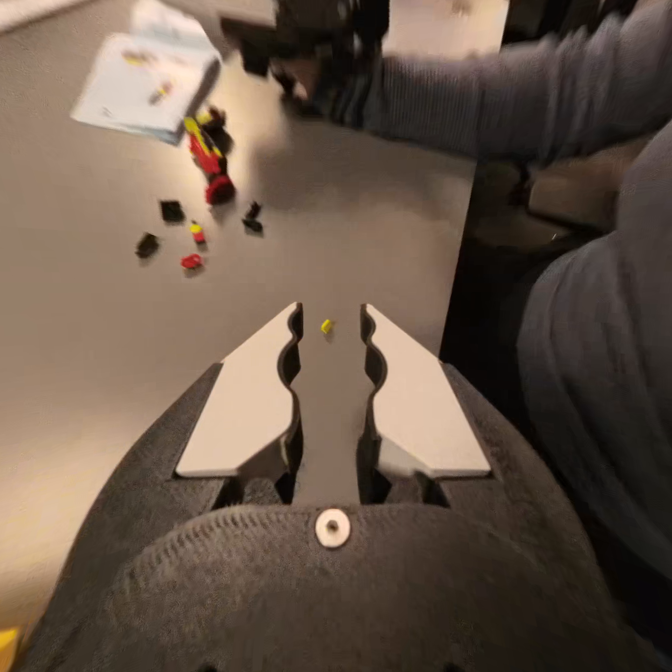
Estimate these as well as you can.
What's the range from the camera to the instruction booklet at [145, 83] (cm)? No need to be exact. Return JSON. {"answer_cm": 29}
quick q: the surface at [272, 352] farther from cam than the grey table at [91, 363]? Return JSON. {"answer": false}
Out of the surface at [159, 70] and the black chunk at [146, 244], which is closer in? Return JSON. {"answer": "black chunk at [146, 244]"}
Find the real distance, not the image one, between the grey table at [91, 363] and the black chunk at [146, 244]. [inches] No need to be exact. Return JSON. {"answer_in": 4}
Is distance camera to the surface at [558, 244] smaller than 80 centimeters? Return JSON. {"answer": true}
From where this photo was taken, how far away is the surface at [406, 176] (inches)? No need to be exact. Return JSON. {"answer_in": 11}
